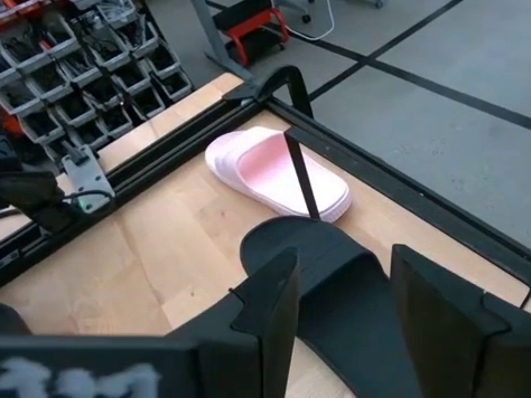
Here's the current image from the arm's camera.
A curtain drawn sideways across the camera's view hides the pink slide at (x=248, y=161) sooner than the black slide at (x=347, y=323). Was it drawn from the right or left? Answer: left
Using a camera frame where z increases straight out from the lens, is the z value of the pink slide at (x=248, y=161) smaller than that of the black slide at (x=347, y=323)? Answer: no
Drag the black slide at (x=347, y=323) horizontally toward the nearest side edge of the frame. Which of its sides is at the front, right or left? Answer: right
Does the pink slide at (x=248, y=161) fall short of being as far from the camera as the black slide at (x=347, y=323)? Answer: no
